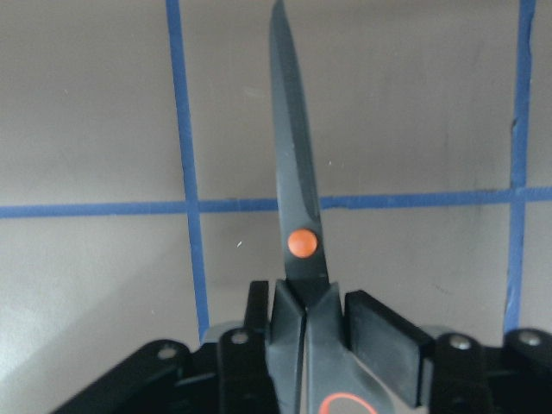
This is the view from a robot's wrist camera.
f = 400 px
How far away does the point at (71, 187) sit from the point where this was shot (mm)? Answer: 306
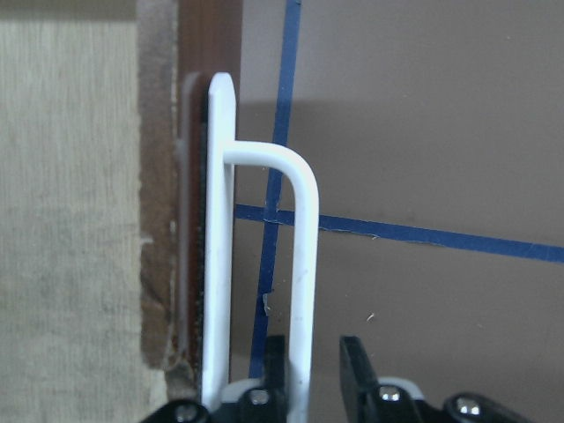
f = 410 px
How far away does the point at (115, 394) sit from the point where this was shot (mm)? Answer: 192
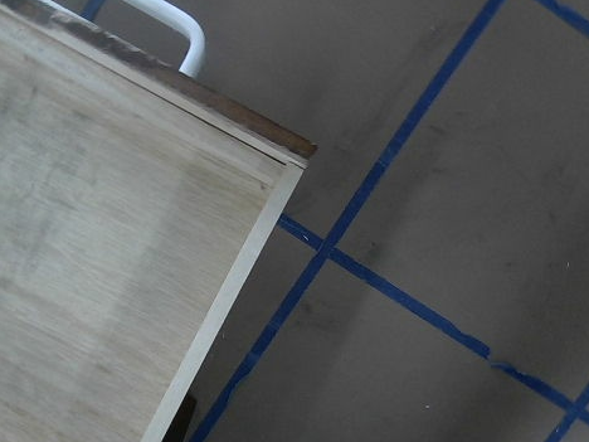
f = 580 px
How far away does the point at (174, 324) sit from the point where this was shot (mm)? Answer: 328
